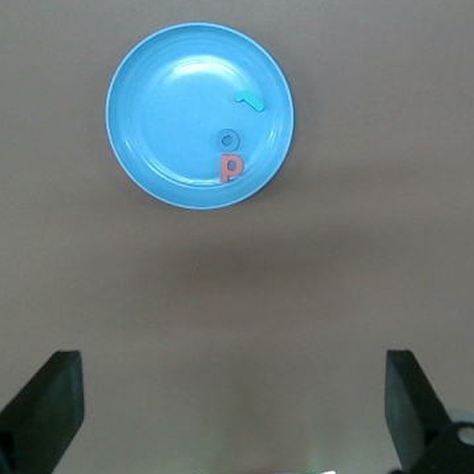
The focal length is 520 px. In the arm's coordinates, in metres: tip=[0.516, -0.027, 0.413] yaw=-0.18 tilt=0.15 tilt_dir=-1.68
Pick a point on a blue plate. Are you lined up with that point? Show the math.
Blue plate: pixel (201, 106)
Where the gripper would land: (254, 136)
Offset right in the picture ≈ -0.058 m
Offset up in the picture ≈ 0.033 m
Picture right, in the arm's axes = (cos(yaw), sin(yaw)) = (cos(-0.18), sin(-0.18)) = (0.984, -0.179)
Picture up, in the arm's axes = (-sin(yaw), cos(yaw)) = (0.179, 0.984)
Move = offset right × picture right + offset up × picture up = -0.058 × (0.984, -0.179) + 0.033 × (0.179, 0.984) = (-0.051, 0.043) m
New position = tip + move = (0.516, -0.027) + (-0.051, 0.043) = (0.465, 0.016) m
Distance to move = √((-0.051)² + 0.043²) = 0.067 m
Lined up (within 0.02 m)? 0.067 ≥ 0.02, so no
